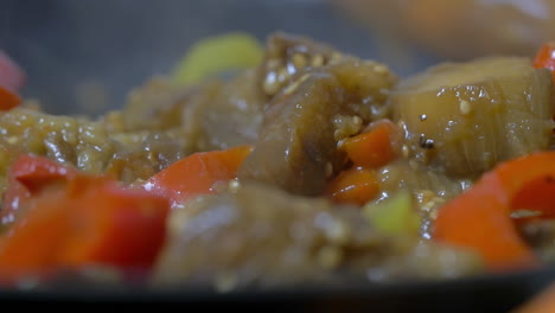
Operator: How long is the browned vegetable piece at (289,244) in actual size in cm?
Robot: approx. 5.2 cm
